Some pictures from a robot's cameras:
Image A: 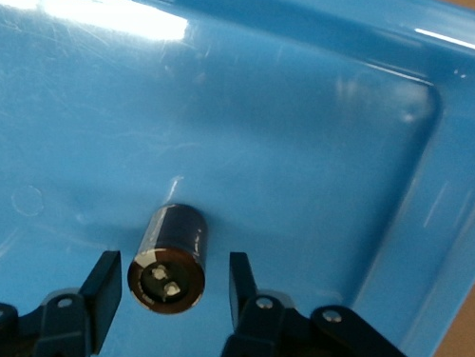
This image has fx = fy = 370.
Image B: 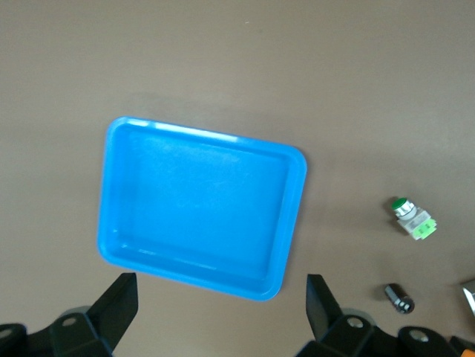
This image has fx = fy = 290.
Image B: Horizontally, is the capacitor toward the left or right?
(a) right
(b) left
(a)
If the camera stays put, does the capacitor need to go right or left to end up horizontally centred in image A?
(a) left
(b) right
(b)
